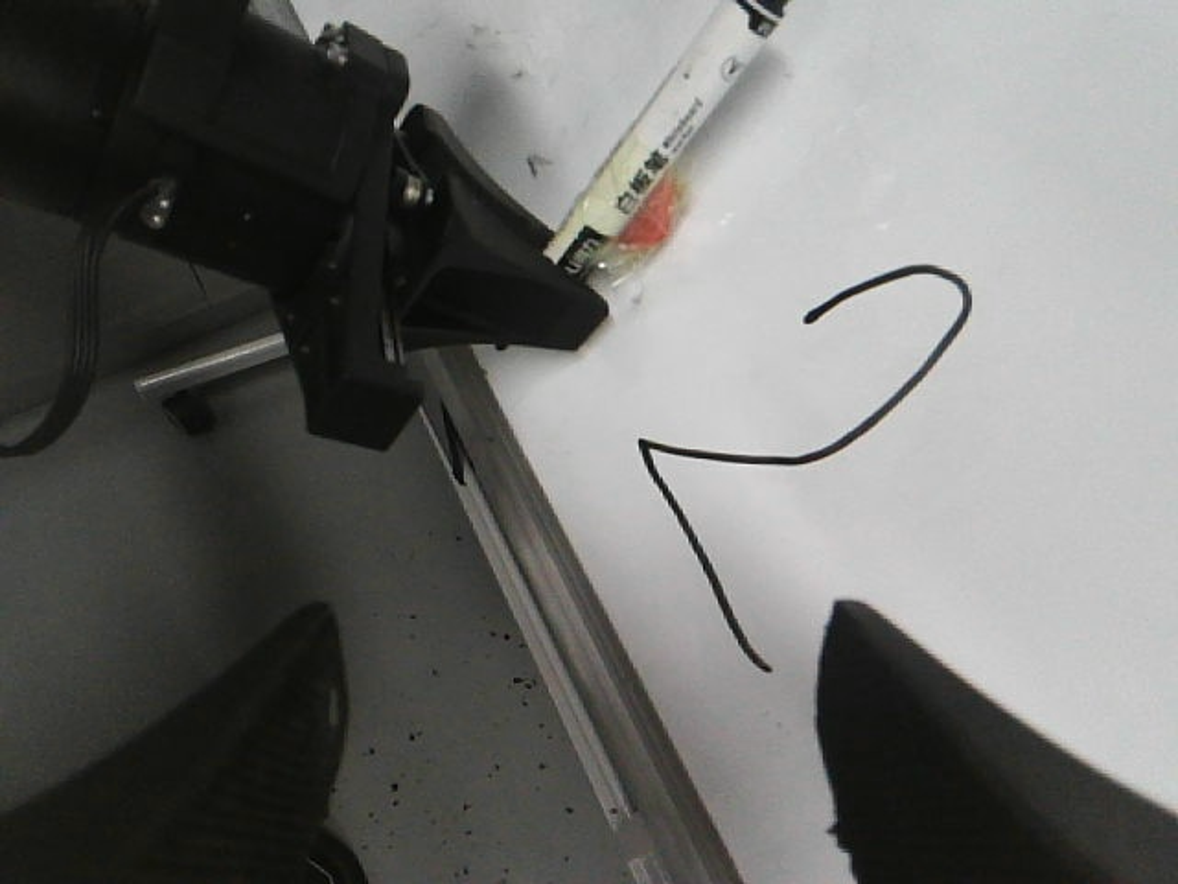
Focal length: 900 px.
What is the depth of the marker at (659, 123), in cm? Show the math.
Physical size ≈ 1.5 cm
Edges: (643, 111), (688, 144)
Size in the image = √((688 - 643)² + (144 - 111)²) = 56 px
Depth = focal length · physical size / size in the image = 900 · 1.5 / 56 = 24.1 cm
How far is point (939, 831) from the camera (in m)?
0.083
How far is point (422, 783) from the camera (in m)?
1.078
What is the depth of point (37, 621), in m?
1.156
